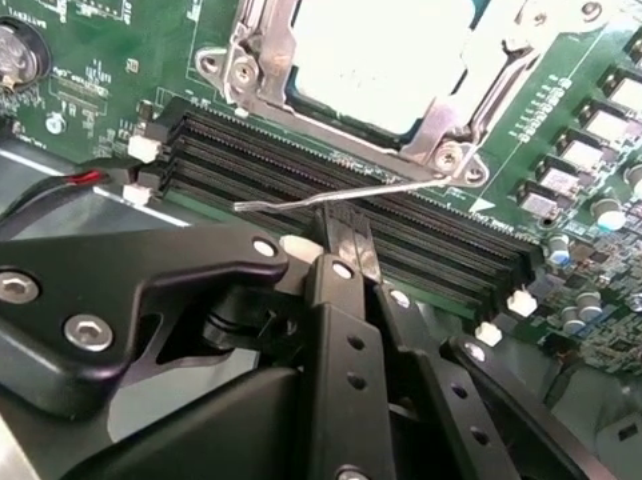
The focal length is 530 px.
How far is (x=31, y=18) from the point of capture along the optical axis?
170mm

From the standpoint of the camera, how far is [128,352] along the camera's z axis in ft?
0.234

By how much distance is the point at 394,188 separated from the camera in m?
0.182

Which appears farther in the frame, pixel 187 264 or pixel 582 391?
pixel 582 391

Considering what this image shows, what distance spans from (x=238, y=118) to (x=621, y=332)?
0.171m

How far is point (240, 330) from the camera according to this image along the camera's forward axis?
0.112 metres

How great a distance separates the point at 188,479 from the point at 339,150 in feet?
0.447

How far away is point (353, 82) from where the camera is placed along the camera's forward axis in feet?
0.517

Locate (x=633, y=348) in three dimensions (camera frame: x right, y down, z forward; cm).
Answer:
(12.7, 4.5, 21.9)

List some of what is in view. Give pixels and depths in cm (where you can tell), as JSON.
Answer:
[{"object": "green motherboard", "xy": [92, 12], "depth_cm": 16.6}, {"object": "cpu cover", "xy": [260, 32], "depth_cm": 15.5}, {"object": "thin wire locking lever", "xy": [318, 200]}]

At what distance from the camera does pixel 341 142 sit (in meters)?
0.177

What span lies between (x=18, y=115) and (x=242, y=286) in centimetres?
14.4

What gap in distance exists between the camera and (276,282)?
11.4cm

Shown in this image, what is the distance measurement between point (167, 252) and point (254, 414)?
0.035 meters

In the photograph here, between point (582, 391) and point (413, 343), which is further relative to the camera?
point (582, 391)

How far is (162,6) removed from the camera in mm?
161

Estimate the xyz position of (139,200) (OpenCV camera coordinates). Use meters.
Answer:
(-0.066, -0.014, 0.188)

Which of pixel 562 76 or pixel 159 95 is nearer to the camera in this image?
pixel 562 76
